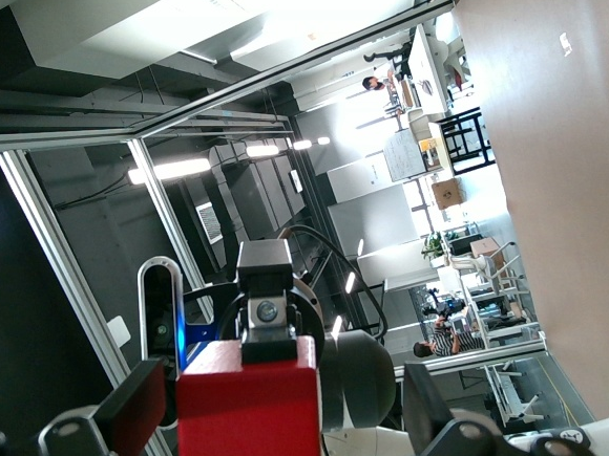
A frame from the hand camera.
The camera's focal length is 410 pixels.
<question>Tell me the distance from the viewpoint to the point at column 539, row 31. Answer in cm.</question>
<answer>Approximately 65 centimetres.</answer>
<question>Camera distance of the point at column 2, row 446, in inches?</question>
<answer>Roughly 4 inches.</answer>
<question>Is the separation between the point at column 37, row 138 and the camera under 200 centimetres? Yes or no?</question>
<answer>Yes.</answer>
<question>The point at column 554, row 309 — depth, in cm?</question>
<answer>Estimated at 109 centimetres.</answer>
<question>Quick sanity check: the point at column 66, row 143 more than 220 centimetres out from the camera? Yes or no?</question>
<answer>No.</answer>
